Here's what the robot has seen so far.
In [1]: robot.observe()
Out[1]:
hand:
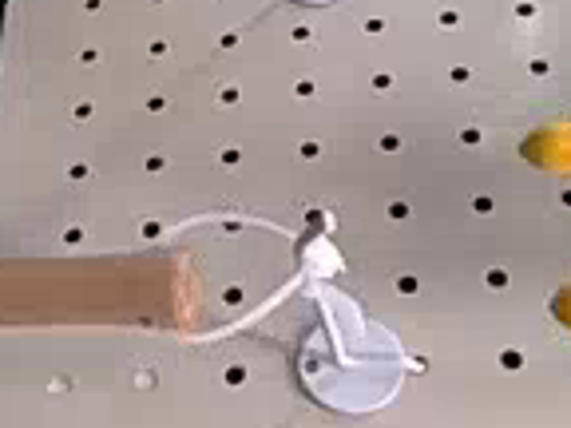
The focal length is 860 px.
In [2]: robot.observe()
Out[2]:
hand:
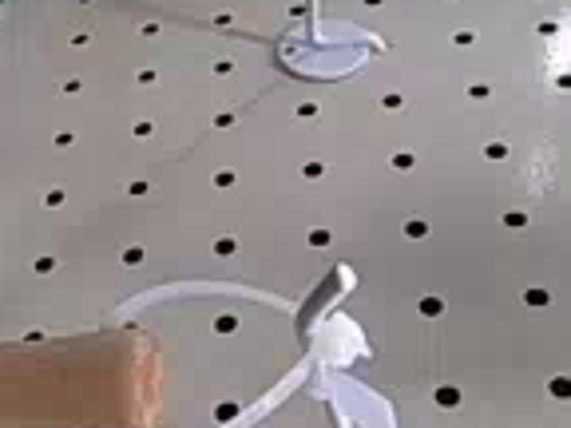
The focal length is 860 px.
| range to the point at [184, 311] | 25.0 cm |
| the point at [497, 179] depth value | 27.6 cm |
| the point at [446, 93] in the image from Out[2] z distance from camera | 30.4 cm |
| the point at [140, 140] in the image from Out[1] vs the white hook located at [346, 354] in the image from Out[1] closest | The white hook located at [346, 354] in the image from Out[1] |
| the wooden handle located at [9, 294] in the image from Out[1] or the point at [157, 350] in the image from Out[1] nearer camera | The wooden handle located at [9, 294] in the image from Out[1] |
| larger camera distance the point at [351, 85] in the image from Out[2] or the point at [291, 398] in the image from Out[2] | The point at [351, 85] in the image from Out[2] |
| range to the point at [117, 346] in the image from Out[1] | 28.2 cm |
